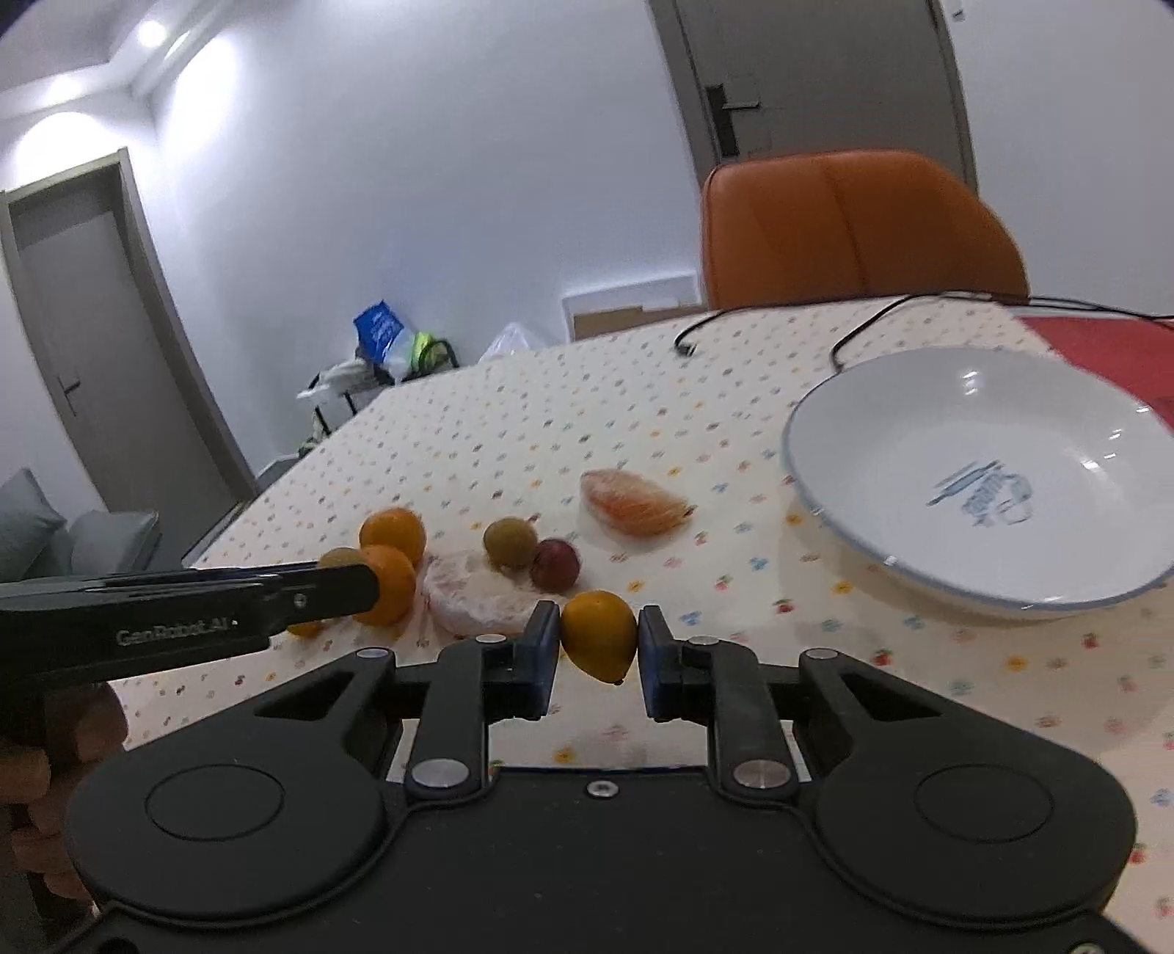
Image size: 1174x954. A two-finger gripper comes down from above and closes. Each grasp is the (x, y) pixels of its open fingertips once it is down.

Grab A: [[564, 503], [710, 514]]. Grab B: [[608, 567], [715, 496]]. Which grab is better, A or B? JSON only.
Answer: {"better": "A", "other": "slips"}

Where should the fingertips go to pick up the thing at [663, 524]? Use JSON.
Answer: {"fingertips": [[593, 538], [667, 481]]}

